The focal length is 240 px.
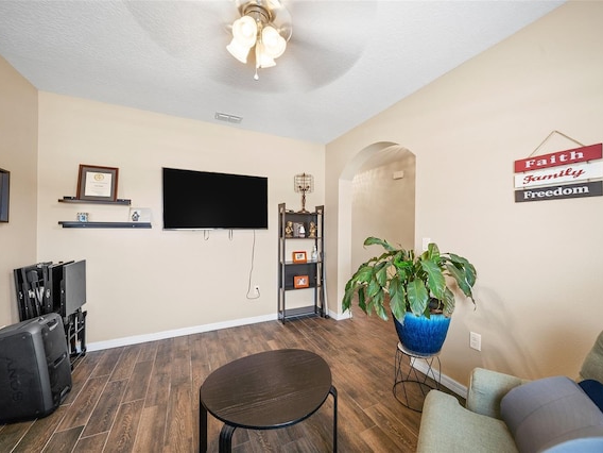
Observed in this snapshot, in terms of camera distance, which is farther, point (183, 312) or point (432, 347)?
point (183, 312)

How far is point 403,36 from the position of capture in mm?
1573

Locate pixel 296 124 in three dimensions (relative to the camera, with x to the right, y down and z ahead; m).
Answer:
(-0.05, -1.28, 3.00)

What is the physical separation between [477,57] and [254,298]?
3372mm

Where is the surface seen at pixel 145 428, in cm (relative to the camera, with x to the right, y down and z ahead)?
(-101, 131, 159)

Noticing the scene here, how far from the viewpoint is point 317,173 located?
3.70 metres

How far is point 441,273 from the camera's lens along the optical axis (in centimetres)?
148

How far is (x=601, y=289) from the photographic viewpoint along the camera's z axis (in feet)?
3.95

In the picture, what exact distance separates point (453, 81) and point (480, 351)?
214 cm

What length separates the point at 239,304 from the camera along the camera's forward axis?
3197mm

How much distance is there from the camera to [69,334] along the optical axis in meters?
2.21

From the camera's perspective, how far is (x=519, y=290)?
5.01 ft

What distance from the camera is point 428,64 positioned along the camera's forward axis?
184cm

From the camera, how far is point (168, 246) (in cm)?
285

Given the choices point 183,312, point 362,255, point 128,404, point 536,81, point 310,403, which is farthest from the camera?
point 362,255

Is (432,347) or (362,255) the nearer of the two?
(432,347)

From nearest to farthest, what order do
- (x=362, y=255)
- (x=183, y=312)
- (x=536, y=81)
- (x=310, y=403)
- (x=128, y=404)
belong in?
(x=310, y=403)
(x=536, y=81)
(x=128, y=404)
(x=183, y=312)
(x=362, y=255)

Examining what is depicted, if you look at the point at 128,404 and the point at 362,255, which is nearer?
the point at 128,404

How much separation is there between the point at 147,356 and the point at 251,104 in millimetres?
2797

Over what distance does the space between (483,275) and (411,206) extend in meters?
2.45

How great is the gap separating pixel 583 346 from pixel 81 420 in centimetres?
315

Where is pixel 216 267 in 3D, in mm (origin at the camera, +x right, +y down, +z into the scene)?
(-1081, 522, 3073)

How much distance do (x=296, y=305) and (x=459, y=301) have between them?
222cm
